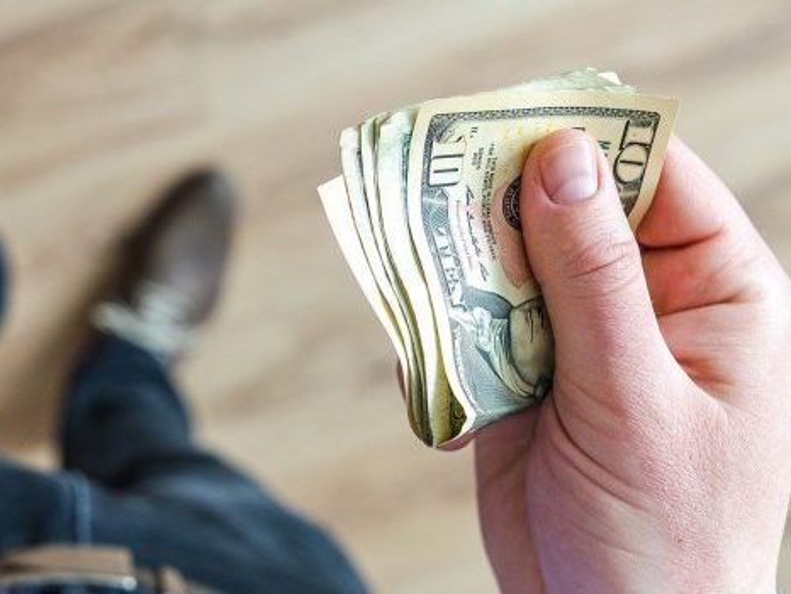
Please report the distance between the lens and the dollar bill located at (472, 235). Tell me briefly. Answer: That's 297 mm.
